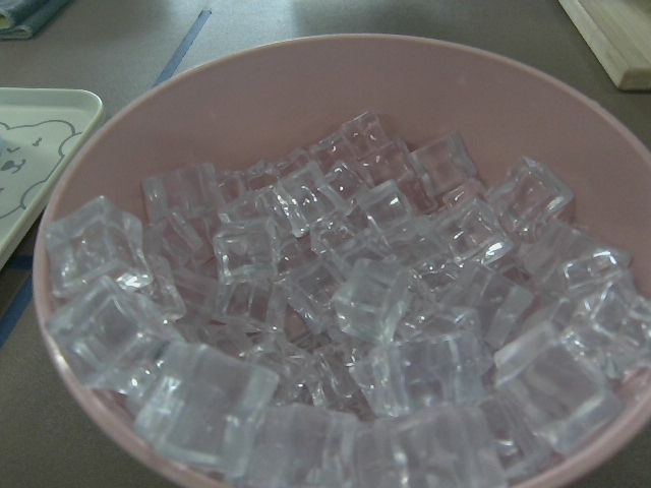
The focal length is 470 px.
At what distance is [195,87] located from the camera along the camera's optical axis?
211 millimetres

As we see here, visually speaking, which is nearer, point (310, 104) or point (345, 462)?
point (345, 462)

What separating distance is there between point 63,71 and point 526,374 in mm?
433

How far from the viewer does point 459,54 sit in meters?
0.211

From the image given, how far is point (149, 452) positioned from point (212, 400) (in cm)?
1.8

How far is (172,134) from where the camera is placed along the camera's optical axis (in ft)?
0.683

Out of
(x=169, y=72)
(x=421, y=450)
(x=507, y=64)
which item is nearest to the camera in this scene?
(x=421, y=450)

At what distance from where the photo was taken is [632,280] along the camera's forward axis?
15.8 centimetres

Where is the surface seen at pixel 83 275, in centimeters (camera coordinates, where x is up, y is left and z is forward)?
(-0.8, 6.9, 13.5)

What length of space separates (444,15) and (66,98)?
0.337 metres

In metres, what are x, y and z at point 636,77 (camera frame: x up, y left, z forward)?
(0.125, -0.230, 0.348)

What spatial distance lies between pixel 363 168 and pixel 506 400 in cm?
13.7

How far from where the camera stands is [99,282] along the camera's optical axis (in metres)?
0.123

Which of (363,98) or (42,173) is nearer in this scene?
(363,98)

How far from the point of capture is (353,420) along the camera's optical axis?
0.120 metres

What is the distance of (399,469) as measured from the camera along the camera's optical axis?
0.359 feet

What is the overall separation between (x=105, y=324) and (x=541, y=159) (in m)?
0.182

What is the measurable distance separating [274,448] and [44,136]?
0.323m

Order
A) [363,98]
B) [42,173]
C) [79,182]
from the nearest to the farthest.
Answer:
[79,182]
[363,98]
[42,173]

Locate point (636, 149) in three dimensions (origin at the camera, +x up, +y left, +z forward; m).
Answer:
(0.034, -0.108, 0.164)

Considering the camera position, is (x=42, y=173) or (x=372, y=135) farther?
(x=42, y=173)

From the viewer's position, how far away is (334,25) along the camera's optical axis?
440 mm

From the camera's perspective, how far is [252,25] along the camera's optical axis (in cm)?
44.7
